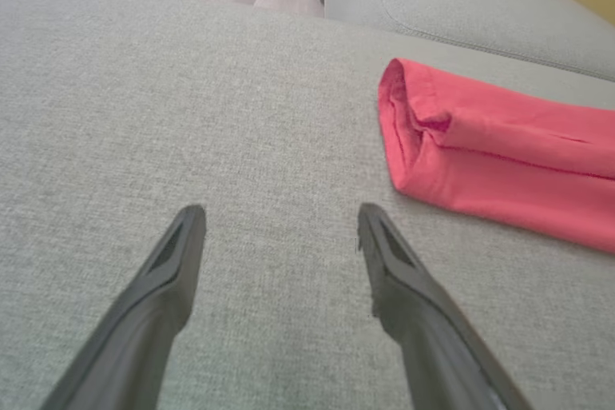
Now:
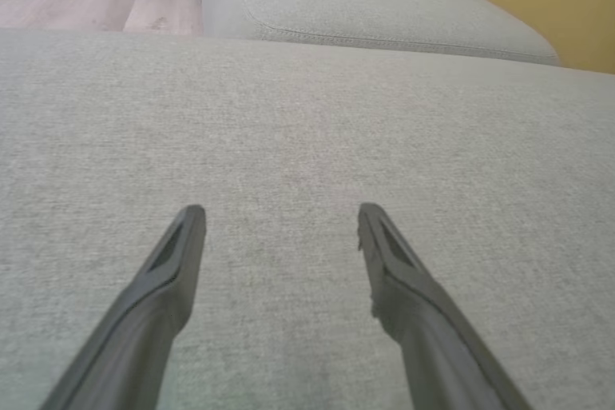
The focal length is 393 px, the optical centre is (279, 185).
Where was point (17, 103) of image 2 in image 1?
[246, 50]
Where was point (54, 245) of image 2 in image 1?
[298, 142]
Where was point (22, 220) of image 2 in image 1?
[273, 123]
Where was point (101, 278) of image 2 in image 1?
[331, 167]
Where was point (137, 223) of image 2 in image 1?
[349, 140]
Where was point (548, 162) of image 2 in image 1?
out of view
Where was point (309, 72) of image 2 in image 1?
[461, 64]
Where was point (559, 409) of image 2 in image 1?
out of view
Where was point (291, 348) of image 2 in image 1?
[464, 235]
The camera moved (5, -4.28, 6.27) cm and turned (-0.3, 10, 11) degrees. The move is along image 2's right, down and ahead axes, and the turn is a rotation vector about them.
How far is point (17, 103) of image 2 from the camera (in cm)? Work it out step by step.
In image 1: (246, 50)
Lens distortion: small
With the camera's turn undone = (246, 50) rotated by (0.3, -10, -11) degrees = (149, 59)
Disparity in x = 149 - 17 = 132 px
Pixels from centre = 149 - 279 = -130 px
Depth = (focal length × move right - pixels from centre × move ahead) / disparity = (393 × 5 - (-130) × 6.27) / 132 = (1965 - (-815.1)) / 132 = 2780.1 / 132 = 21.1 cm
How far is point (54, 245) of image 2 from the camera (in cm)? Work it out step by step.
In image 1: (298, 142)
Lens distortion: small
With the camera's turn undone = (298, 142) rotated by (0.3, -10, -11) degrees = (221, 143)
Disparity in x = 221 - 54 = 167 px
Pixels from centre = 221 - 279 = -58 px
Depth = (focal length × move right - pixels from centre × move ahead) / disparity = (393 × 5 - (-58) × 6.27) / 167 = (1965 - (-363.66)) / 167 = 2328.66 / 167 = 13.9 cm
